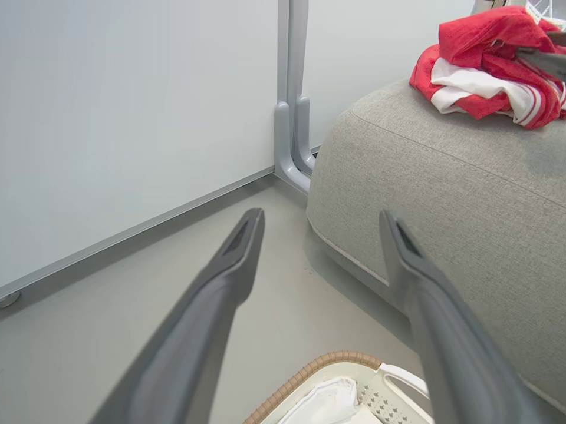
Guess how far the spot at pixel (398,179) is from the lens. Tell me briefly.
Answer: In this image, the depth of the spot at pixel (398,179) is roughly 34 centimetres.
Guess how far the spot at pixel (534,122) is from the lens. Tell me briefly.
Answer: In this image, the depth of the spot at pixel (534,122) is roughly 29 centimetres.
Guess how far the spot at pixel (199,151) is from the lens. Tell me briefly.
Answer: In this image, the depth of the spot at pixel (199,151) is roughly 59 centimetres.
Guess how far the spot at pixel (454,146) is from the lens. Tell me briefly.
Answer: In this image, the depth of the spot at pixel (454,146) is roughly 31 centimetres.
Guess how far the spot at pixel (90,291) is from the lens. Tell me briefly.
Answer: In this image, the depth of the spot at pixel (90,291) is roughly 49 centimetres.
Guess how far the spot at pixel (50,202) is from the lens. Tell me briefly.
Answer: In this image, the depth of the spot at pixel (50,202) is roughly 47 centimetres.
